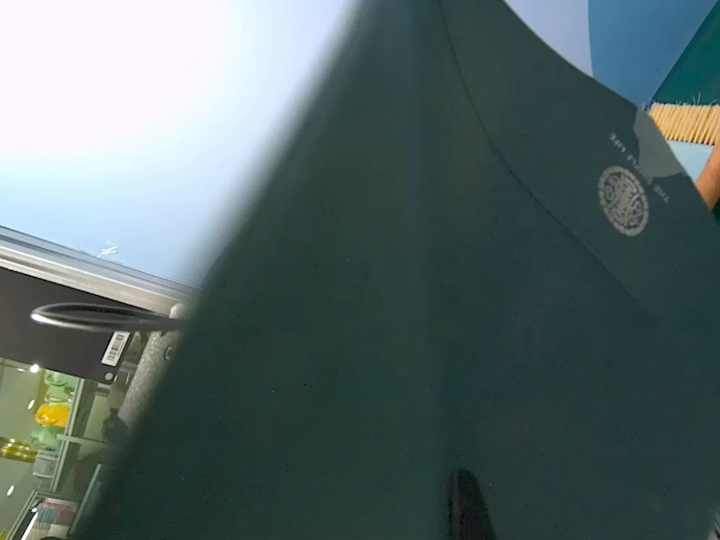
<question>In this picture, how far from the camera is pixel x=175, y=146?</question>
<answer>60.2 centimetres.</answer>
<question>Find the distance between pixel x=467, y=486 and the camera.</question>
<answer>8.2 centimetres.</answer>
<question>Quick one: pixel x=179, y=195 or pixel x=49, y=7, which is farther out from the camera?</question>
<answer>Pixel x=179, y=195.</answer>
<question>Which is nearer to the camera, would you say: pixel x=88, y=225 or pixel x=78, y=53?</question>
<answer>Pixel x=78, y=53.</answer>
